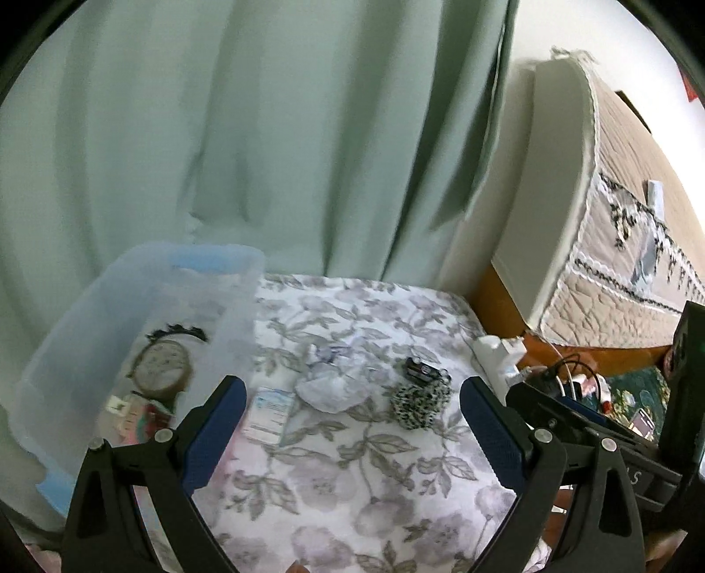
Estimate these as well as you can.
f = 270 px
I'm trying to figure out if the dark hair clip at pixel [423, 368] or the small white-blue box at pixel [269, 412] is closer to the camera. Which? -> small white-blue box
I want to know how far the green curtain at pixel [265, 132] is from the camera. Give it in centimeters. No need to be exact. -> 33
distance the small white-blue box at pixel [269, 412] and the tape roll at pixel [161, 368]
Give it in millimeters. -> 151
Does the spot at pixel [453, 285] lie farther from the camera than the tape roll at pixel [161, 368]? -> yes
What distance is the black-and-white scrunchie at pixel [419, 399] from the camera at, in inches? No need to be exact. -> 13
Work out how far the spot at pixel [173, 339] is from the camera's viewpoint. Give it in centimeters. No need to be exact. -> 31
